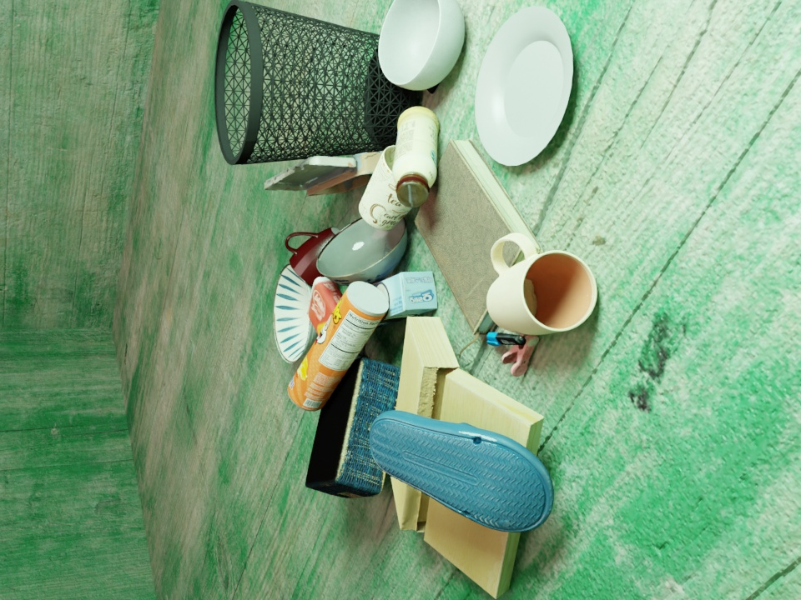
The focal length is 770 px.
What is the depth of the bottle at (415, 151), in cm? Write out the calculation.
Edges: (417, 106), (413, 208)
True span ≈ 13.1 cm
Apparent span = √((417 - 413)² + (208 - 106)²) = 102 px
Depth = focal length × true span / apparent span = 770 × 13.1 / 102 = 98.9 cm
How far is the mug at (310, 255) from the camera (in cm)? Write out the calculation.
Edges: (310, 232), (310, 284)
True span ≈ 8.7 cm
Apparent span = 284 - 232 = 52 px
Depth = focal length × true span / apparent span = 770 × 8.7 / 52 = 128.8 cm
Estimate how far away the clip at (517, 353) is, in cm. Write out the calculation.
Edges: (530, 335), (514, 376)
True span ≈ 5.0 cm
Apparent span = √((530 - 514)² + (376 - 335)²) = 44 px
Depth = focal length × true span / apparent span = 770 × 5.0 / 44 = 87.5 cm
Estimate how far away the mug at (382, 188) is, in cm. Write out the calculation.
Edges: (395, 146), (363, 219)
True span ≈ 11.2 cm
Apparent span = √((395 - 363)² + (219 - 146)²) = 80 px
Depth = focal length × true span / apparent span = 770 × 11.2 / 80 = 107.8 cm
